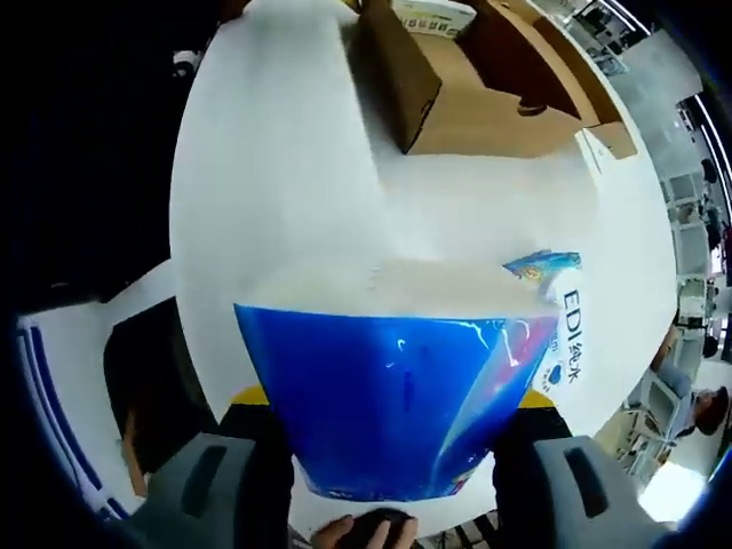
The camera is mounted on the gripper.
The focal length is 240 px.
From the camera's point of view, is the surface at x=426, y=241 more than 40 cm away?
[A] No
[B] Yes
A

Tell me the distance from the camera to the surface at x=487, y=260.
[A] 19.6 cm
[B] 2.8 cm
[C] 10.3 cm
[D] 5.4 cm
A

What's the 3D distance the white tabletop seen at x=286, y=172 to the blue soft pack seen at x=395, y=389?
[A] 33.9 cm
[B] 18.5 cm
B

i need the depth for the white tabletop seen at x=286, y=172
[A] 9.3 cm
[B] 33.1 cm
[C] 17.5 cm
C

Camera-to-blue soft pack seen at x=395, y=389 range?
[A] 5.8 cm
[B] 16.1 cm
[C] 11.4 cm
[D] 8.1 cm
A

Is the surface at x=249, y=189 nearer the camera than the surface at x=466, y=93, or is it the reverse?
[A] the surface at x=466, y=93
[B] the surface at x=249, y=189
A

Depth check: which is nearer the camera, the surface at x=534, y=204 or the surface at x=292, y=376?
[A] the surface at x=292, y=376
[B] the surface at x=534, y=204
A

how far apart the surface at x=426, y=241 and the surface at x=466, y=93
[A] 20.8 cm
[B] 37.0 cm
[C] 65.9 cm
[D] 11.7 cm
D

